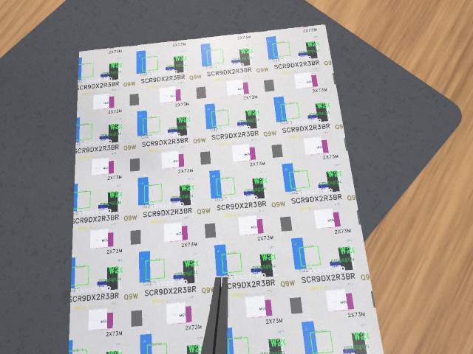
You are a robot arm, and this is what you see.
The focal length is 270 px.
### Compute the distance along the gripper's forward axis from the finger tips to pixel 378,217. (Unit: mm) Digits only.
88

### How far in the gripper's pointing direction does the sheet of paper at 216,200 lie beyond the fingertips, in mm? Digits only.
97

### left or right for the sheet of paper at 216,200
left

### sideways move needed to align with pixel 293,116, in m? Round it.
right: 0.05

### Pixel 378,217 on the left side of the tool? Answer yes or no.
no

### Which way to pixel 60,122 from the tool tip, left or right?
left

